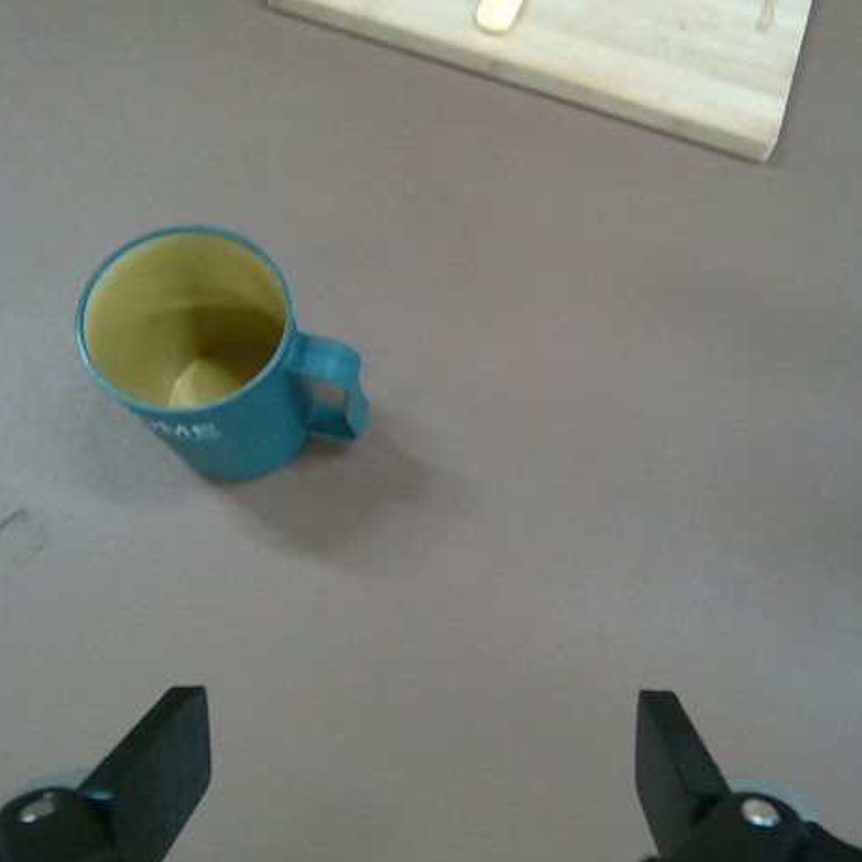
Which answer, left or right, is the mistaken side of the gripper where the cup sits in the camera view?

Right

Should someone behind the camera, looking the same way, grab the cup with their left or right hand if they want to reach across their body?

Right

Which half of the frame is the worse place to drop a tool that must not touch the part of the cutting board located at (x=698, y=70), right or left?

Right

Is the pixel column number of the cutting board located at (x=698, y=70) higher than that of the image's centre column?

Yes

